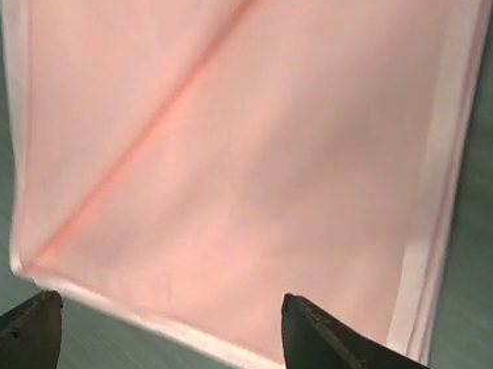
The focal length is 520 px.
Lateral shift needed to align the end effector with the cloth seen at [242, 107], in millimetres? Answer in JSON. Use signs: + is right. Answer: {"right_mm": 29}
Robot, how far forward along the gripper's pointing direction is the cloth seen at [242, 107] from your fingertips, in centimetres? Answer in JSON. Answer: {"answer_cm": 10}
